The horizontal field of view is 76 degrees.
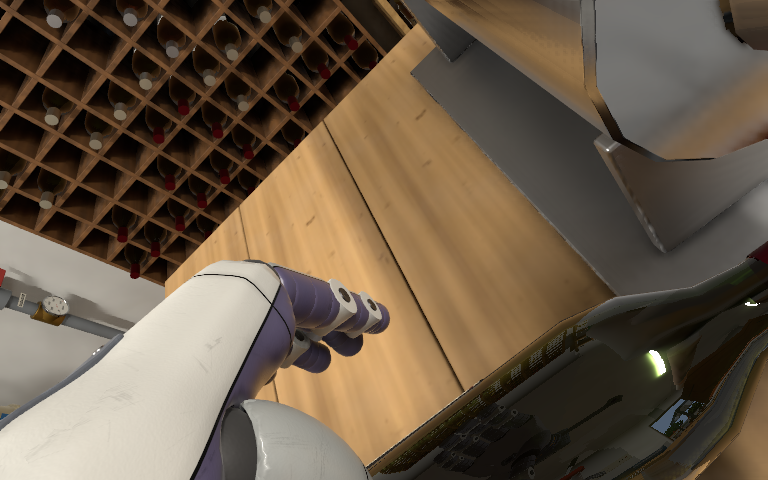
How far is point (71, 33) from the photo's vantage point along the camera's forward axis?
124.5 centimetres

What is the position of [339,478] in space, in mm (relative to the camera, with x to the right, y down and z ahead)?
(-9, 47, 97)

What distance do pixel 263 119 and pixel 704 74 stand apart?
1664 mm

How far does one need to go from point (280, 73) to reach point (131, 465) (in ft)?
5.029

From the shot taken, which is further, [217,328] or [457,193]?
[457,193]

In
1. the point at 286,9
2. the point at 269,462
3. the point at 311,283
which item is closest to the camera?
the point at 269,462

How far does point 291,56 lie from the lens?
57.75 inches

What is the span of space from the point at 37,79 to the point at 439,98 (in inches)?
52.06

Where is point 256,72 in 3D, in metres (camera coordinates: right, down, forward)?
(-0.410, -0.538, 1.588)

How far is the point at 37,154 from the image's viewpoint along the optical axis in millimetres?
1413

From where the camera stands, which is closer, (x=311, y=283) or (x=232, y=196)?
(x=311, y=283)

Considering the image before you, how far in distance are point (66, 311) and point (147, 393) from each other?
2.254 m

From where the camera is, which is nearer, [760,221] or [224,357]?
[224,357]

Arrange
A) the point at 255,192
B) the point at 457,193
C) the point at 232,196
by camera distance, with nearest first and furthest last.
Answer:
the point at 457,193 → the point at 255,192 → the point at 232,196

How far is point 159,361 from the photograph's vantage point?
0.090 m

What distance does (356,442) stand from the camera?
0.319m

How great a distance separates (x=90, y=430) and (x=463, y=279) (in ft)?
0.880

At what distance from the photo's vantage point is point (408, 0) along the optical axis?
373 mm

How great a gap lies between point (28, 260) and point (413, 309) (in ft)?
6.822

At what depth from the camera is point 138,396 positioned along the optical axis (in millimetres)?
80

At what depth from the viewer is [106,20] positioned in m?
1.253

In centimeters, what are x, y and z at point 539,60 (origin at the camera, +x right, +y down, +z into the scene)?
(4.4, -5.1, 13.9)

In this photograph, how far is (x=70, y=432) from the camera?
0.232 ft
